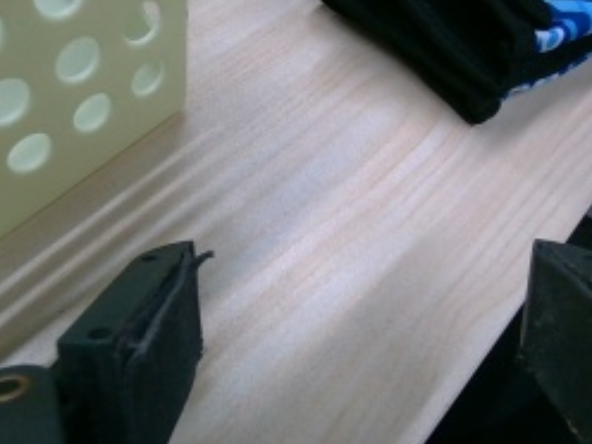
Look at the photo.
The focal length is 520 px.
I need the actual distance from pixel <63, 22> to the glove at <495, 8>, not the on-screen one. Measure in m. Approximately 0.117 metres.
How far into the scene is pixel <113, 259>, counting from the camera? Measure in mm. Approximately 121 millimetres.
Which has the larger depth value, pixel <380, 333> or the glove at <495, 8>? The glove at <495, 8>.
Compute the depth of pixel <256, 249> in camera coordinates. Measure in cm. Approximately 12.7 centimetres.
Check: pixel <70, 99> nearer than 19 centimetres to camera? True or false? True.
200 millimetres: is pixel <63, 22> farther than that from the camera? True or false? False.
